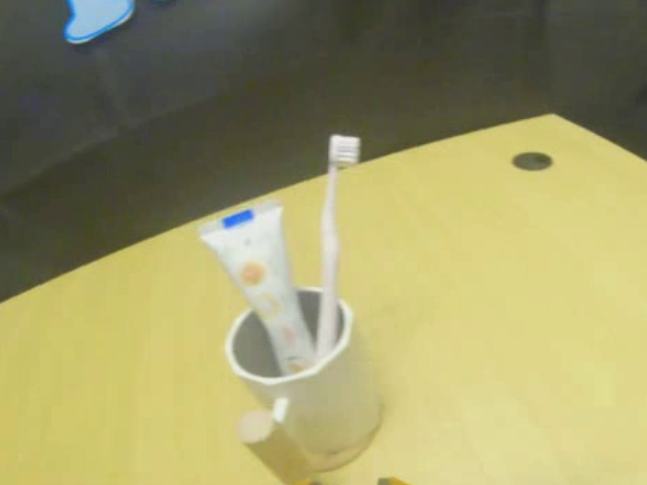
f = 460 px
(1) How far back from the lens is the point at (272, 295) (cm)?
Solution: Close to 25.7 cm.
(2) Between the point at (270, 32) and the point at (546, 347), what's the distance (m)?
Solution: I get 0.550 m.
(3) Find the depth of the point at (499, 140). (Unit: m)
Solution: That's 0.674 m.
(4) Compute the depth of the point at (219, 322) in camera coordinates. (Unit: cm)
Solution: Roughly 47.5 cm from the viewpoint.
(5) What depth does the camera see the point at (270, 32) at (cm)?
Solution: That's 57.2 cm.
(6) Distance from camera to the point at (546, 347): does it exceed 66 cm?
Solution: nope
